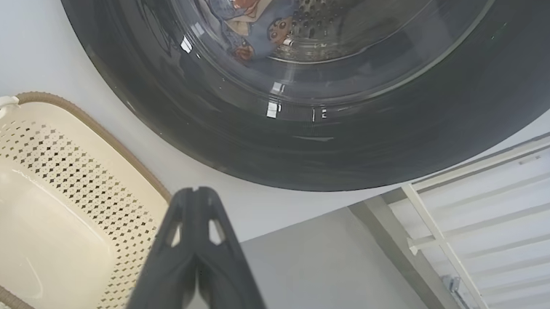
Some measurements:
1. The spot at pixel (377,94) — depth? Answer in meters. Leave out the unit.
0.373
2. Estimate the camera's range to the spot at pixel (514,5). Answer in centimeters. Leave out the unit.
30.2
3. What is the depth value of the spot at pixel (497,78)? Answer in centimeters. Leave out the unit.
33.3
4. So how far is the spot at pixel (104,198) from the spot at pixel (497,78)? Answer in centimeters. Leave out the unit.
47.0
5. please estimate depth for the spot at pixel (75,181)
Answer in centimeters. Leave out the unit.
45.7
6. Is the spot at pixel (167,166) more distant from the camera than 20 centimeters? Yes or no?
Yes.
